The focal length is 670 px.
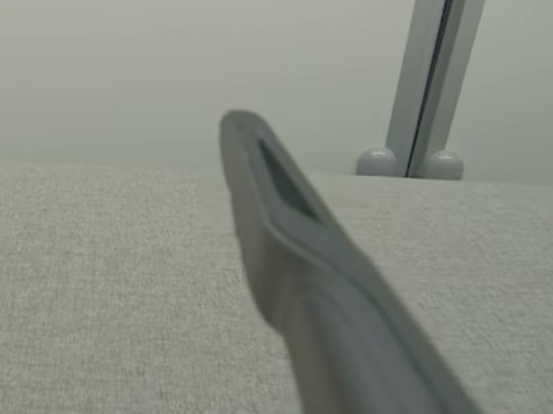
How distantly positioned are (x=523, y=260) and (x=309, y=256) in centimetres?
33.3

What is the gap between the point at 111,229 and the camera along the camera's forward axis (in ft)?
1.186

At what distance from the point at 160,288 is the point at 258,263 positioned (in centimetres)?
24.4

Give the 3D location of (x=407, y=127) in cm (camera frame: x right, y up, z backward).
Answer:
(13.7, 8.7, -75.5)

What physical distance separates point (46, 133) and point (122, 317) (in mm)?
454

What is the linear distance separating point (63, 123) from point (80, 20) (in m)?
0.121

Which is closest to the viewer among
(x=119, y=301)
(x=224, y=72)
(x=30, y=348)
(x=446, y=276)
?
(x=30, y=348)

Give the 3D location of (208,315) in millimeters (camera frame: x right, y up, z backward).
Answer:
(-31, -48, -311)

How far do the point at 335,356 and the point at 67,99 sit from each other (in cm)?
66.0

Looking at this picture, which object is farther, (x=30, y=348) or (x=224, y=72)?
(x=224, y=72)

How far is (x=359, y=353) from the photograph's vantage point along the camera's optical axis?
0.073 m

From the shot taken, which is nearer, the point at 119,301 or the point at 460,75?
the point at 119,301

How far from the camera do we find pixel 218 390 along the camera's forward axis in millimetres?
277

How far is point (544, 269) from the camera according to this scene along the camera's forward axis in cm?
38.3

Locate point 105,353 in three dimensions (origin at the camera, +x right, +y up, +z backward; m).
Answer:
(-0.071, -0.062, -0.282)

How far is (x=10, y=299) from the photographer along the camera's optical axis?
299mm

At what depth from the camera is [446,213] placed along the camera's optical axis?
0.430 meters

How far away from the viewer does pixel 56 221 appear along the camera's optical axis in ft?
1.187

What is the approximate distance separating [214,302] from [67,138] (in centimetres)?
44.9

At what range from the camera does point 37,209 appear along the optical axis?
370mm

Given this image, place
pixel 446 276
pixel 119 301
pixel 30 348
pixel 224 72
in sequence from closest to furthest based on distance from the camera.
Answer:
pixel 30 348 → pixel 119 301 → pixel 446 276 → pixel 224 72

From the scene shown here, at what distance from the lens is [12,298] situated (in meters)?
0.301
